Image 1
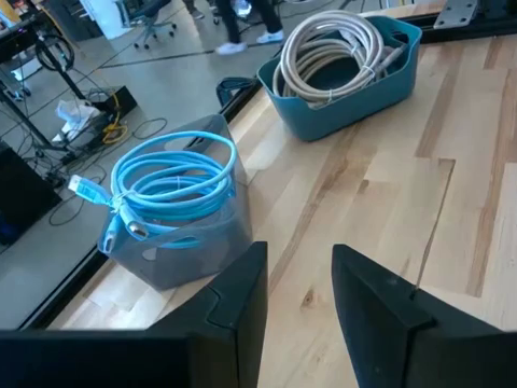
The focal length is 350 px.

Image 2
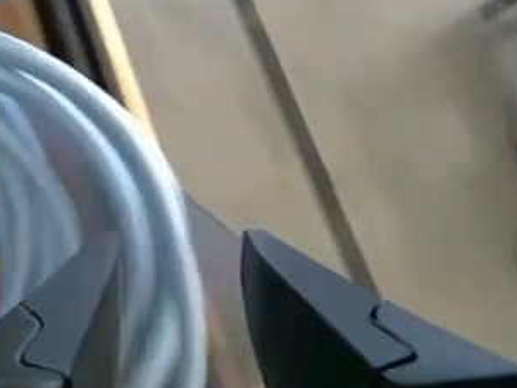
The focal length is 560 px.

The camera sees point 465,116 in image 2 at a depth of 226.8 cm.
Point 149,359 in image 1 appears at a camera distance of 3.6 cm.
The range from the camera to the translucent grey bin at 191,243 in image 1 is 33.1 cm.
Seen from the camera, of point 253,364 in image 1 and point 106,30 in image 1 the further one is point 106,30 in image 1.
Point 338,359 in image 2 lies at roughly 7.7 cm from the camera.
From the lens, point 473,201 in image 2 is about 208.9 cm away.
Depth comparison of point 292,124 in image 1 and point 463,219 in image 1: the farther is point 292,124 in image 1.
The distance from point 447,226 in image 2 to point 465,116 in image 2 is 53.0 cm.
